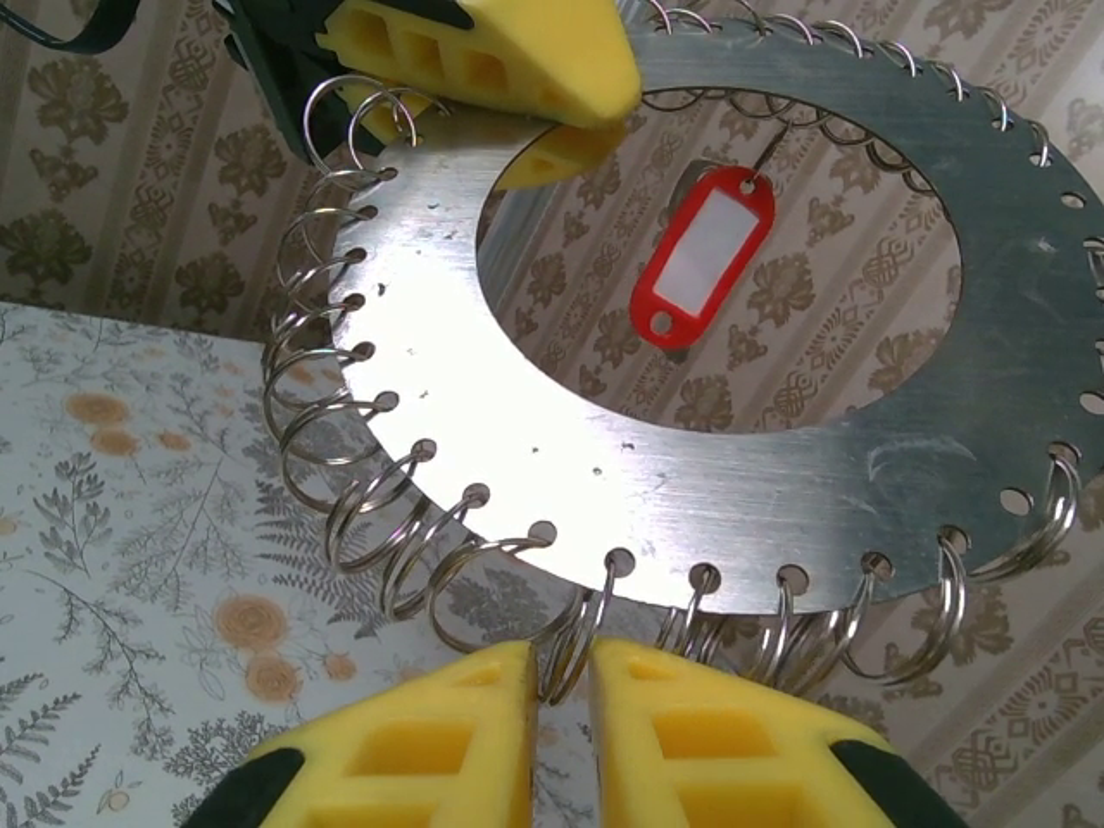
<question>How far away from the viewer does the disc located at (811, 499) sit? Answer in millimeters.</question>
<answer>Around 93 mm.</answer>
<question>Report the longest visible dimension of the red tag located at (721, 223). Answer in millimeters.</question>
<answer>About 47 mm, I think.</answer>
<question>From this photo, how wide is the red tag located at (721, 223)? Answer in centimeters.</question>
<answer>roughly 2.0 cm</answer>
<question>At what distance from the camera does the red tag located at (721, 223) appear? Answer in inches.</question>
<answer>The depth is 6.1 in.</answer>
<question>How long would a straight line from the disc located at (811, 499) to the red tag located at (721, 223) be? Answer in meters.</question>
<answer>They're about 0.084 m apart.</answer>
